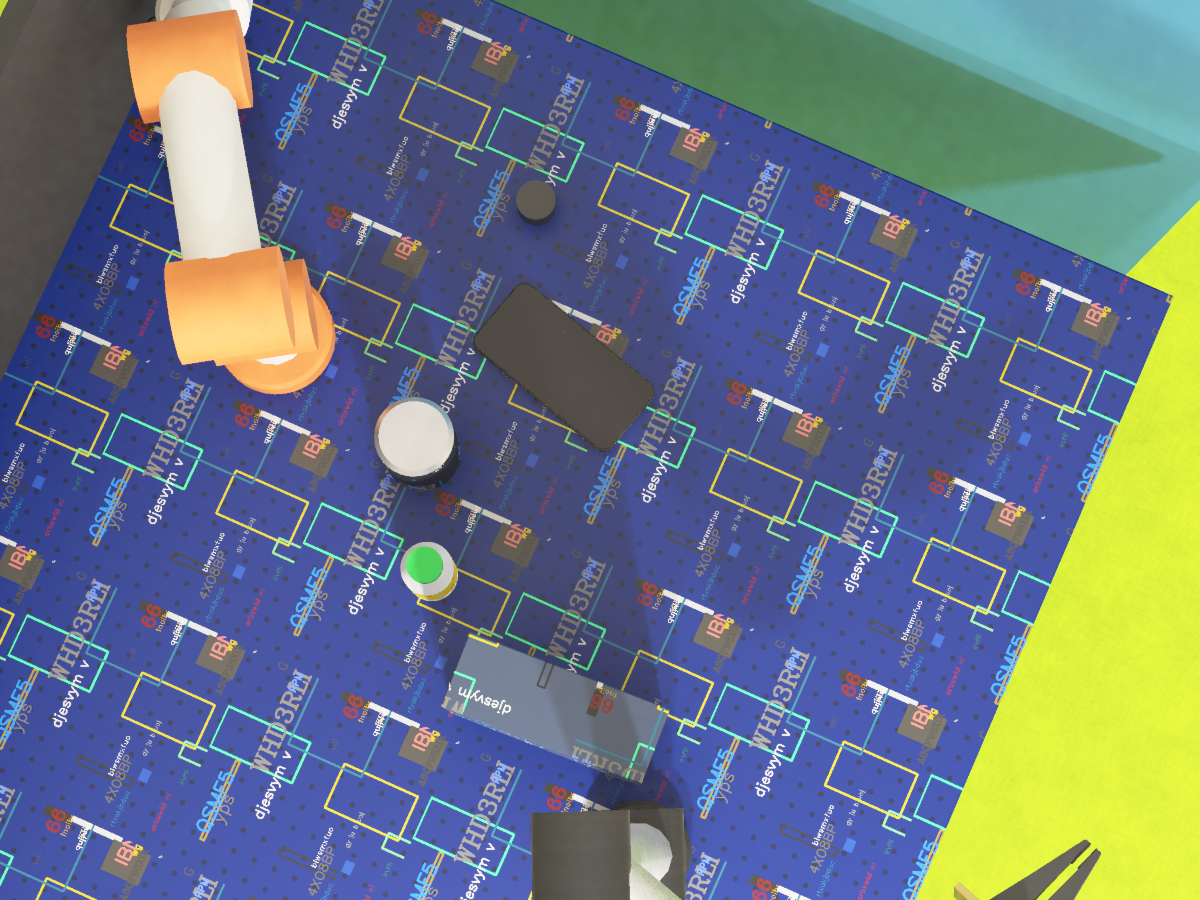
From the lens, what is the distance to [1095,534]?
340.8 cm

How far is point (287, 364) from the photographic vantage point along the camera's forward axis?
8.145 ft

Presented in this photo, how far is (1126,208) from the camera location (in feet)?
9.48

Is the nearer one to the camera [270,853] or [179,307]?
[179,307]

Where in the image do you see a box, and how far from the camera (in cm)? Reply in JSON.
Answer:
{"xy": [555, 709], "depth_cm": 227.3}

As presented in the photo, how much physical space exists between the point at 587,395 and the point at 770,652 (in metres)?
0.27

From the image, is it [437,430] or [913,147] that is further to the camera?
[913,147]

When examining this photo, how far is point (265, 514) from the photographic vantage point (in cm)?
250.2

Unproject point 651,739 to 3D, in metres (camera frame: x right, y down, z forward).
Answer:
(0.040, 0.227, 2.270)

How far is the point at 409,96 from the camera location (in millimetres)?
2547

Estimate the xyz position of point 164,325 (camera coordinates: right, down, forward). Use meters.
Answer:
(-0.379, -0.108, 2.522)

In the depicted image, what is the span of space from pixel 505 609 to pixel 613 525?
118mm

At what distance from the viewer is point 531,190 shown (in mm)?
2509

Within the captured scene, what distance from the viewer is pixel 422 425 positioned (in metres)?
2.39

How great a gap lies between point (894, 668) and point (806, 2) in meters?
0.64

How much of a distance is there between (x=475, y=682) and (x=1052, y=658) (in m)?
1.28

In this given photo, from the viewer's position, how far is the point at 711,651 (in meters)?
2.49

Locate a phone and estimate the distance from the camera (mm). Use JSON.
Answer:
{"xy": [563, 367], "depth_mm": 2509}

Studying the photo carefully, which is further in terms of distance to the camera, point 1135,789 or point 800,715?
point 1135,789
